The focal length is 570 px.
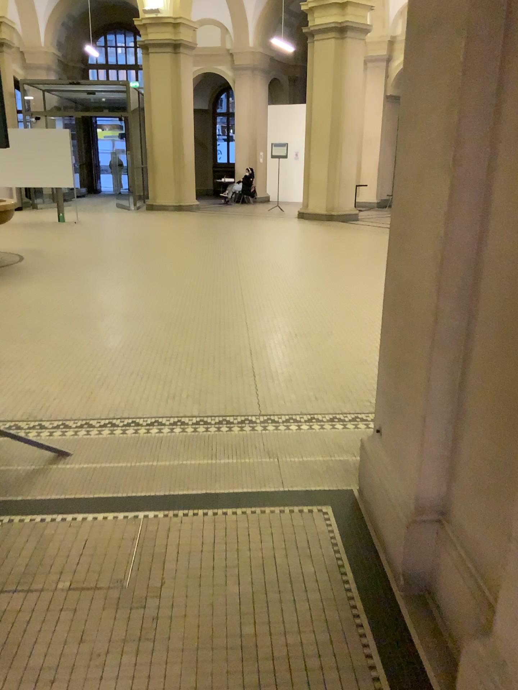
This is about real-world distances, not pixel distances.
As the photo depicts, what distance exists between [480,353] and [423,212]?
1.48 ft

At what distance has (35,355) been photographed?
4109mm

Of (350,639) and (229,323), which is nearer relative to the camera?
(350,639)

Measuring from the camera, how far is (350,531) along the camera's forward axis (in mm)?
2240

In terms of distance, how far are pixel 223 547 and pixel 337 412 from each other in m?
1.31

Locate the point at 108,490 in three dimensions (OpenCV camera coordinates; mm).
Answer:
(-649, 663, 2484)

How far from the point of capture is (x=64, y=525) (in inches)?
88.2

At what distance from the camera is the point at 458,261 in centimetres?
165

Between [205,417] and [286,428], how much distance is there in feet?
1.54

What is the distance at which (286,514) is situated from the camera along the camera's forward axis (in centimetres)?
234

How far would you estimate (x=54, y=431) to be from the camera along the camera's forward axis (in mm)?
3020

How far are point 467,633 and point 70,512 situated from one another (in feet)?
5.01

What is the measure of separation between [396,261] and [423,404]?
1.76 feet

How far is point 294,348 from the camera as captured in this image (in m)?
4.33

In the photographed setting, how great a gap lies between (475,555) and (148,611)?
3.33 ft

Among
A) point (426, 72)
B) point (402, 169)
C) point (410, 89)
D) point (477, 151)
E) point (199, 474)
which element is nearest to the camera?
point (477, 151)

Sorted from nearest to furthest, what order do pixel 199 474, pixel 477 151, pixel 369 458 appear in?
pixel 477 151 < pixel 369 458 < pixel 199 474

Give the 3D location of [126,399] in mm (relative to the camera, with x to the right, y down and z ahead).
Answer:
(-786, 369, 3443)

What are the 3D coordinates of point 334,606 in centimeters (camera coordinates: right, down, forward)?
(25, 87, 185)

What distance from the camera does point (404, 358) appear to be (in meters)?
1.99

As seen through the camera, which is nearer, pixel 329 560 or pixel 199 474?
pixel 329 560

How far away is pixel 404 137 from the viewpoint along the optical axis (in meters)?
1.90

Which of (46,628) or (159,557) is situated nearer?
(46,628)
